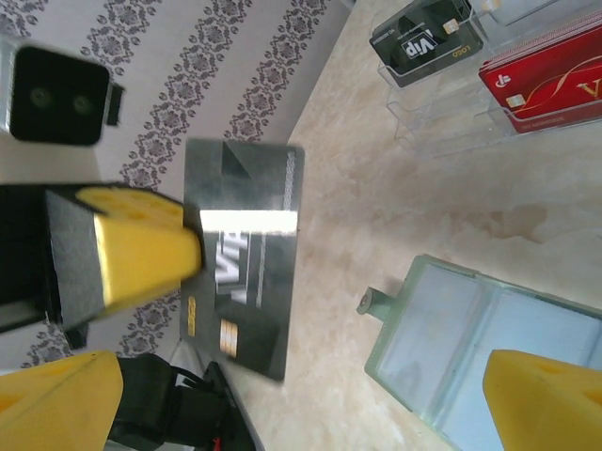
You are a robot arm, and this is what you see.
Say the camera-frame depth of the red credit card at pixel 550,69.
Somewhere near 23 centimeters.
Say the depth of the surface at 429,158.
Somewhere near 35 centimeters.
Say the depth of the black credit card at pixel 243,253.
Somewhere near 13 centimeters.
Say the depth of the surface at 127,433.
Somewhere near 37 centimeters.
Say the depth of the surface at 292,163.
Somewhere near 12 centimeters.
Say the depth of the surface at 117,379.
Somewhere near 9 centimeters.
